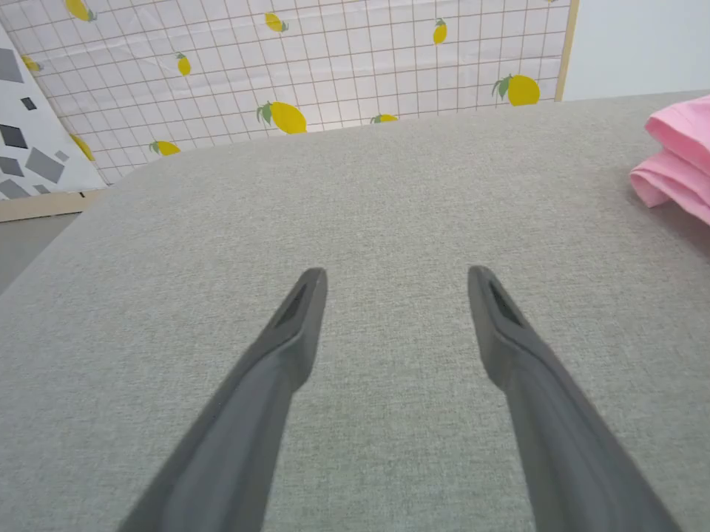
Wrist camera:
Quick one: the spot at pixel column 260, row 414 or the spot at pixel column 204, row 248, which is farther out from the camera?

Of the spot at pixel column 204, row 248 and the spot at pixel column 260, row 414, the camera is farther from the spot at pixel column 204, row 248.

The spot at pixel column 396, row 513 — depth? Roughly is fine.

The depth of the spot at pixel column 396, row 513 is 15cm.

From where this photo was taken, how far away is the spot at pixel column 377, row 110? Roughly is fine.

The spot at pixel column 377, row 110 lies at roughly 89cm from the camera.

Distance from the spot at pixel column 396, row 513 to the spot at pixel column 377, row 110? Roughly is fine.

The real-world distance between the spot at pixel column 377, row 110 and the spot at pixel column 396, row 513 is approximately 90cm.

